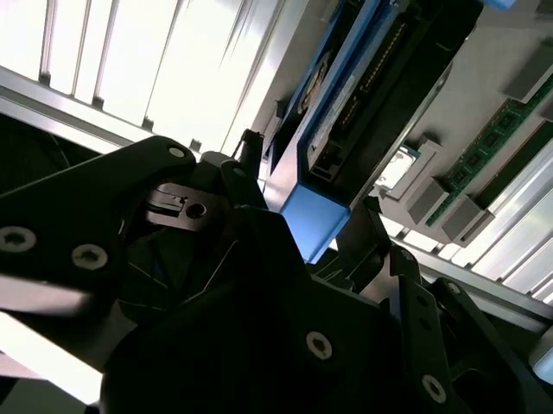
In this image, is the surface at (201, 198) over 0.05 m away from the camera?
Yes.
camera to the surface at (544, 187) distance pls
I need it in meters. Round it.
~0.28 m.
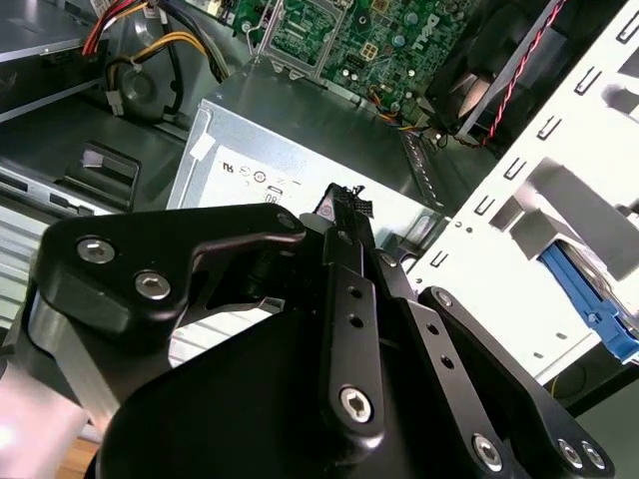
In this image, is the surface at (221, 91) over 0.4 m away from the camera?
No.
camera to the surface at (568, 326) distance pls
I need it in meters. Round it.
~0.46 m.
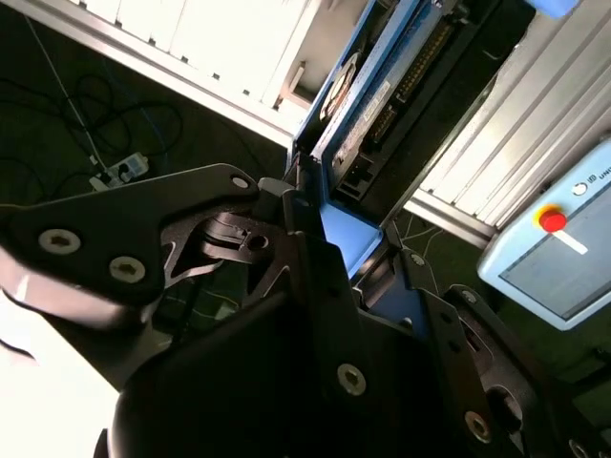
In this image, is the surface at (471, 127) over 1 m away from the camera?
No.
camera to the surface at (126, 350) distance pls
I need it in meters. Round it.
~0.07 m.
